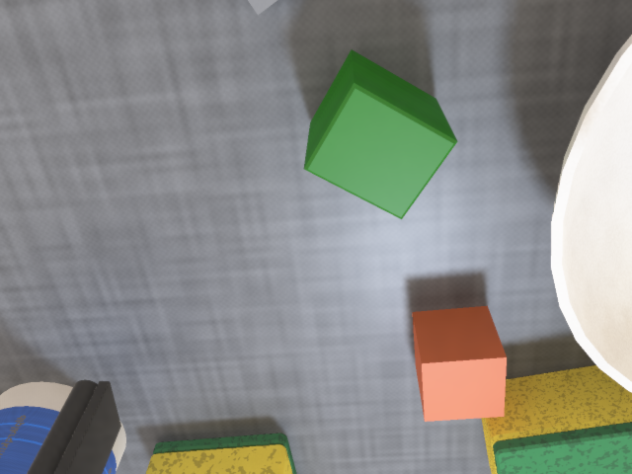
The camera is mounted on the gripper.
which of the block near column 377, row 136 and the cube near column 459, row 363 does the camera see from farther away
the cube
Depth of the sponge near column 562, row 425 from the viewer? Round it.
~22 cm
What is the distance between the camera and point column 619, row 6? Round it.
~17 cm
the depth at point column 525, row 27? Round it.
~18 cm
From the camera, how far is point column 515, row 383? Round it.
~25 cm
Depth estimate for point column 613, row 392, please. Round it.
~23 cm
